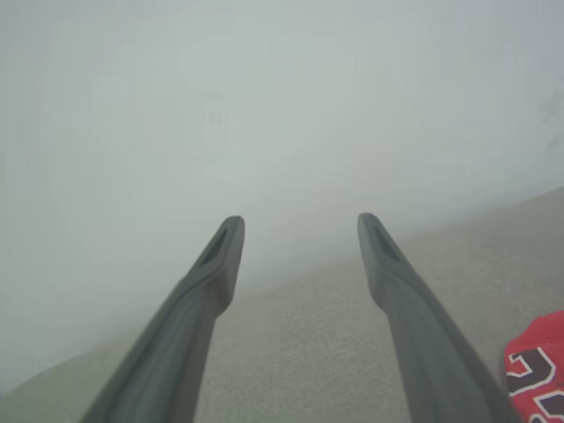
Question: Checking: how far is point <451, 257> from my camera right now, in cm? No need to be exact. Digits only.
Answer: 39

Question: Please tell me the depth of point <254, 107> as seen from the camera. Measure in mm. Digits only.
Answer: 501

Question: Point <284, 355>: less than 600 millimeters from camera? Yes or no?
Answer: Yes.

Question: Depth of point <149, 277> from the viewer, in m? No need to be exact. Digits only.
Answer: 0.59

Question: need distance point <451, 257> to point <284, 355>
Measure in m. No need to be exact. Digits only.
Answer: 0.27

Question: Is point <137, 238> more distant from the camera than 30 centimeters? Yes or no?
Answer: Yes.

